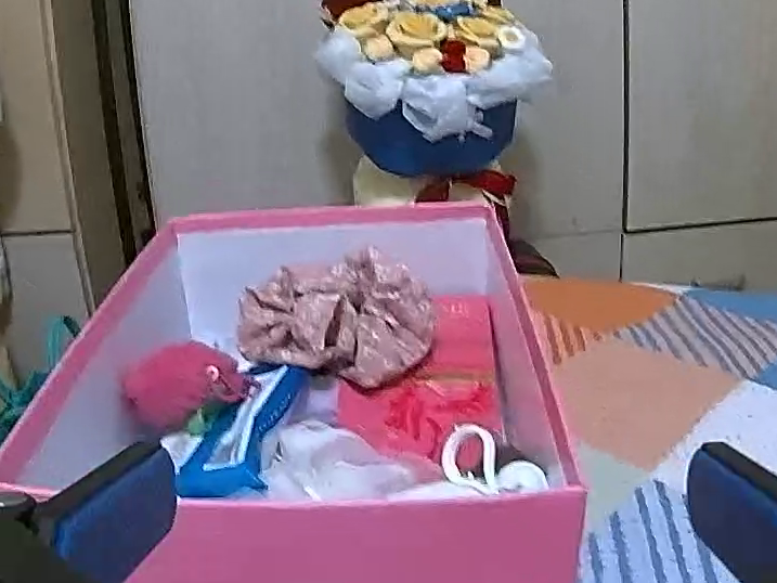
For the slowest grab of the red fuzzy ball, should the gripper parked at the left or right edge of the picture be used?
right
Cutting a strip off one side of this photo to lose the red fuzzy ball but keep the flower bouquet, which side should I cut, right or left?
left
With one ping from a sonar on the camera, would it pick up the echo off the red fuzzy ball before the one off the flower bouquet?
yes
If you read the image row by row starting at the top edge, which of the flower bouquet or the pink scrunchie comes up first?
the flower bouquet
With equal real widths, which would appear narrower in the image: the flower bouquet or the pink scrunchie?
the flower bouquet
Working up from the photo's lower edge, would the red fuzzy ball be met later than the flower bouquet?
no
